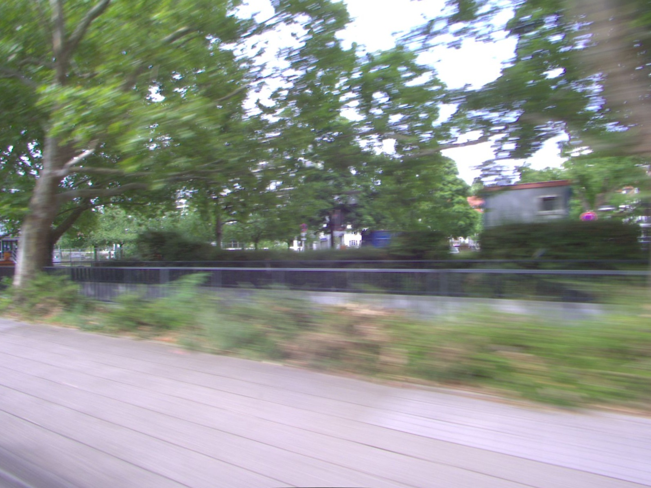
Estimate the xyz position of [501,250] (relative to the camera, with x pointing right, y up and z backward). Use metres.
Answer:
(4.63, -0.16, -10.56)

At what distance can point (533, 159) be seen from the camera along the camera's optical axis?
1272 cm

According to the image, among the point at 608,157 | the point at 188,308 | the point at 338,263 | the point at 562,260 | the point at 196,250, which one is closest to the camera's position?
the point at 608,157

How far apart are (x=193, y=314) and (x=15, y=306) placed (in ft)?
17.9

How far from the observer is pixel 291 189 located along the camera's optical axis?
12.7 metres

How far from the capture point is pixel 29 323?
286 inches

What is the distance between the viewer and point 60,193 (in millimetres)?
9611

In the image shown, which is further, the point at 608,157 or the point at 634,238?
the point at 634,238

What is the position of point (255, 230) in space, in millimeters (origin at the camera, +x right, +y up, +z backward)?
(-6287, 1161, -35803)

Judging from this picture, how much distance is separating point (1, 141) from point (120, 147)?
17.2 feet

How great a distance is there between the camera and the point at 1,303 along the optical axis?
31.1 feet

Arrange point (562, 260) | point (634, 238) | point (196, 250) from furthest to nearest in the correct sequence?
point (196, 250), point (562, 260), point (634, 238)

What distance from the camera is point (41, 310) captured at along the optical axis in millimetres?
8133

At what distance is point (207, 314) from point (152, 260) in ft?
43.3

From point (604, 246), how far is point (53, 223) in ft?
41.4

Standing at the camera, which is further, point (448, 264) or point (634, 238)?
point (448, 264)

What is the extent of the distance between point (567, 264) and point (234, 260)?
10.3 m

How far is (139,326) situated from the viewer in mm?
6387

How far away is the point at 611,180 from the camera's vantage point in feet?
66.1

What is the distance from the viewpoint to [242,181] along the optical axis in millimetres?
15064

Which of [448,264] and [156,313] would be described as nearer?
[156,313]

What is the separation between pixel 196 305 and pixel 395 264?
7.29 m

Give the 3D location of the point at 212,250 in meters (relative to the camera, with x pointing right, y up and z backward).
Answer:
(-4.60, -0.25, -16.19)
